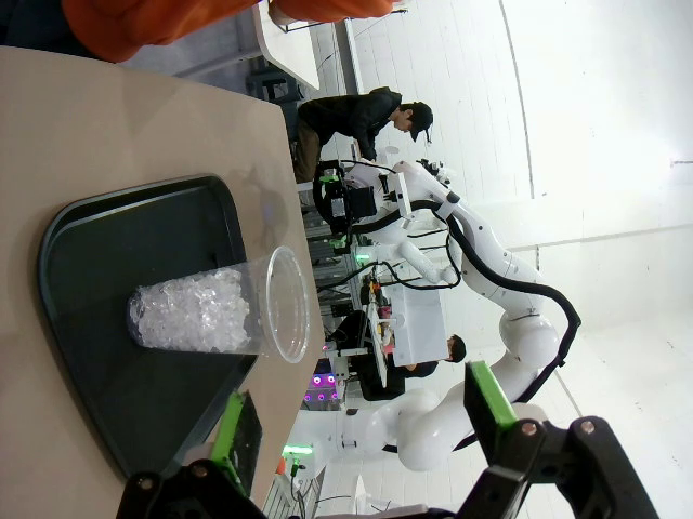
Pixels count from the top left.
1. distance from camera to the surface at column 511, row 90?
I'd say 11.4 feet.
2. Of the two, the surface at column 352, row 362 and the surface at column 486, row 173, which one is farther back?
The surface at column 486, row 173 is deeper.
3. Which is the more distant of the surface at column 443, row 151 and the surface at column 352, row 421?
The surface at column 443, row 151, it's more distant.
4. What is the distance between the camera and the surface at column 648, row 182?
It's 11.5 feet away.
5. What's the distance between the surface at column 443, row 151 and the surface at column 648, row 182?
Roughly 8.1 feet.
